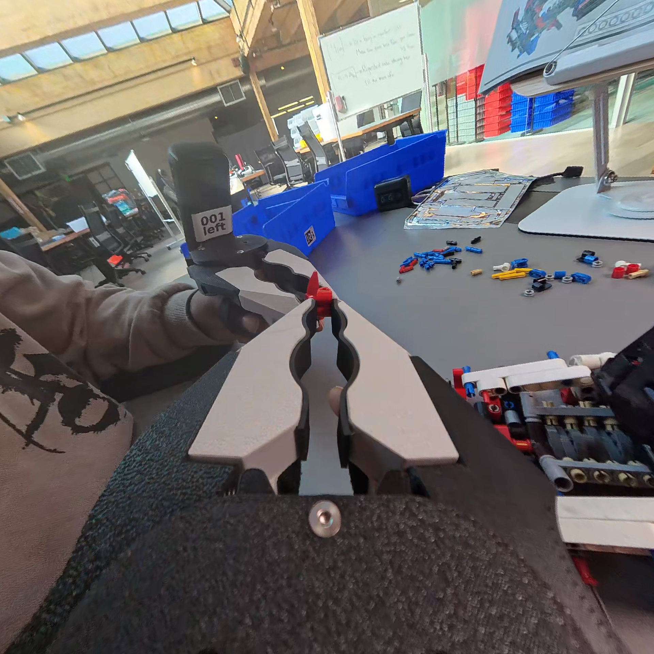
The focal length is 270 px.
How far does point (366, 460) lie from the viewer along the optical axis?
0.072m

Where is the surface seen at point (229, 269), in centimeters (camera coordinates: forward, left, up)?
(22.9, 8.1, 4.8)

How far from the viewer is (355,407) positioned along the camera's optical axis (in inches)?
2.99

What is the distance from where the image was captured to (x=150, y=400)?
330mm

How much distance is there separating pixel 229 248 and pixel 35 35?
583.7 cm

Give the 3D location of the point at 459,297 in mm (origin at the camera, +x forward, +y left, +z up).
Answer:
(302, -146, 33)

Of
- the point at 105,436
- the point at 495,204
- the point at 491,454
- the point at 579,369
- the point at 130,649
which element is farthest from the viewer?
the point at 495,204

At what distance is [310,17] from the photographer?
420.7 cm

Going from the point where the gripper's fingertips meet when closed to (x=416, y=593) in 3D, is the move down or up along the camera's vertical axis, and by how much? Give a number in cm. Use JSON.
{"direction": "down", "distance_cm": 5.5}

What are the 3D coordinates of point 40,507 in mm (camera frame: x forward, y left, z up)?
(183, 191, -120)

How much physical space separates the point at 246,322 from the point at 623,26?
428 millimetres

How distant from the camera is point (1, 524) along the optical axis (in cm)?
16.3

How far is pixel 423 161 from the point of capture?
26.10 inches

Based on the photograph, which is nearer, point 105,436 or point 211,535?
point 211,535

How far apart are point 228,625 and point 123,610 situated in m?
0.016

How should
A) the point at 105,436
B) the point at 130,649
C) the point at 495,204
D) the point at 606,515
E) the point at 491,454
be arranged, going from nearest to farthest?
the point at 130,649, the point at 491,454, the point at 606,515, the point at 105,436, the point at 495,204

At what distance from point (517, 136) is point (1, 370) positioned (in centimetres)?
544.3

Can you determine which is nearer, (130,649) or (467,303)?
(130,649)

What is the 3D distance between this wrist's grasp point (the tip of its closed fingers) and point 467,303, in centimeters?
20.2

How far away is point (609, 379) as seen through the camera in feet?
0.424

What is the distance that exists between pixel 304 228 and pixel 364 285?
22.0 cm

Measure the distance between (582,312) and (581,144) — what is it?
151.09 inches

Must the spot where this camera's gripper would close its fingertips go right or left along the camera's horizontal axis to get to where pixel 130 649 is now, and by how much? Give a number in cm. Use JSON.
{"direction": "left", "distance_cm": 2.6}

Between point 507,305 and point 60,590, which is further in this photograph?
point 507,305

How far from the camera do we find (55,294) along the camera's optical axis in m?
0.291

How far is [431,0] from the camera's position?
13.000ft

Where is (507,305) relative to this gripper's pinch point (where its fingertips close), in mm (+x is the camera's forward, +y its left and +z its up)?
(116, -176, 7)
